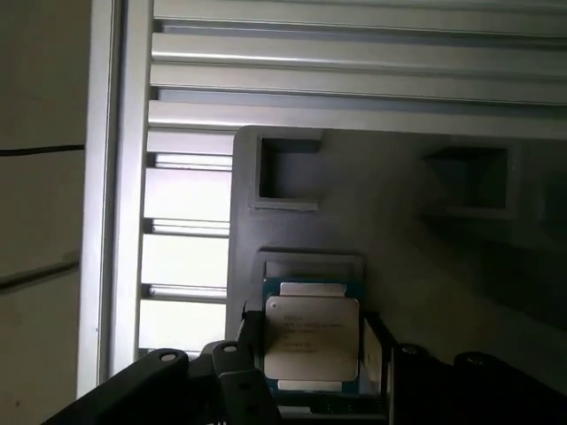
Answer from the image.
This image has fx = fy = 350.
what depth is the grey tray @ (407, 213) at
Use cm. Roughly is fine. Digits only. 20
Depth to pixel (181, 42), please. Use cm. Roughly is fine. Digits only. 21
i need the depth for the cpu @ (312, 341)
Use cm. Roughly is fine. Digits only. 16
Camera distance of pixel (136, 22), in cm? Roughly is fine. Digits only. 21
